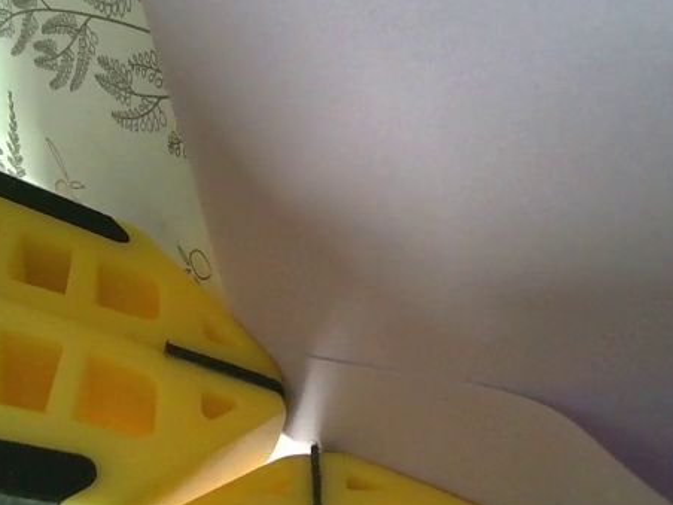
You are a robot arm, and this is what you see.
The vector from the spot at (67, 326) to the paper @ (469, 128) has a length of 2.1 inches.
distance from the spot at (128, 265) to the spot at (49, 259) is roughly 0.4 inches
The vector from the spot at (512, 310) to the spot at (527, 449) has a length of 0.7 inches.
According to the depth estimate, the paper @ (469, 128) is 2.4 inches from the camera.
